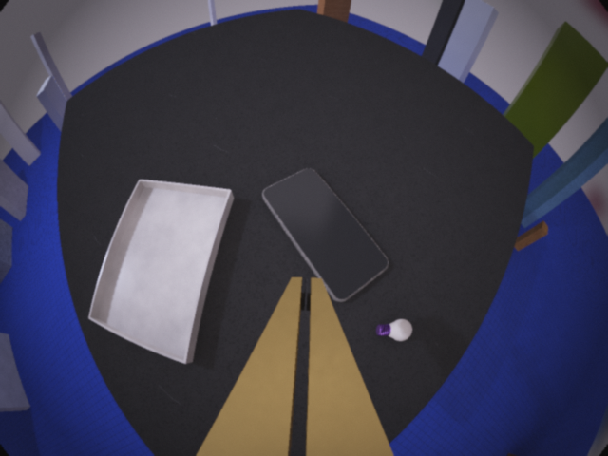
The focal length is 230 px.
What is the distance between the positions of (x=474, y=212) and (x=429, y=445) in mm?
1218

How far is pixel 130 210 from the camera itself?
248 mm

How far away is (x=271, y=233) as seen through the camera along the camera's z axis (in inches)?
10.18

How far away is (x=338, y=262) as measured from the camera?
9.47 inches

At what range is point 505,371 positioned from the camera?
0.814 metres

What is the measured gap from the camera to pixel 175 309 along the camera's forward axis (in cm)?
20.9

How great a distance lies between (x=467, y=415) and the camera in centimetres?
72.1

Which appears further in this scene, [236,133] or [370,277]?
[236,133]

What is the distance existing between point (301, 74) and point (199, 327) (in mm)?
489

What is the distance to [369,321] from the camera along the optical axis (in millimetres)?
223

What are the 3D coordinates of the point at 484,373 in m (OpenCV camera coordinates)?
(0.995, 0.806, 0.824)

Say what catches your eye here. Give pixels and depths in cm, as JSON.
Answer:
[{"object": "bulb", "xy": [395, 330], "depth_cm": 20.2}, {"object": "tray", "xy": [161, 266], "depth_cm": 22.7}, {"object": "phone", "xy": [325, 234], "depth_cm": 25.4}]

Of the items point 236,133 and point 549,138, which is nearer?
point 236,133

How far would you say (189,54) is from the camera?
1.558ft

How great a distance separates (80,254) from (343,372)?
0.368 metres

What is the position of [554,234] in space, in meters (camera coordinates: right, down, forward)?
(2.411, 0.059, 1.290)

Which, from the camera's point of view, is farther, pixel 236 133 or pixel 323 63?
pixel 323 63

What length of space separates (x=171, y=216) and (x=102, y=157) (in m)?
0.240
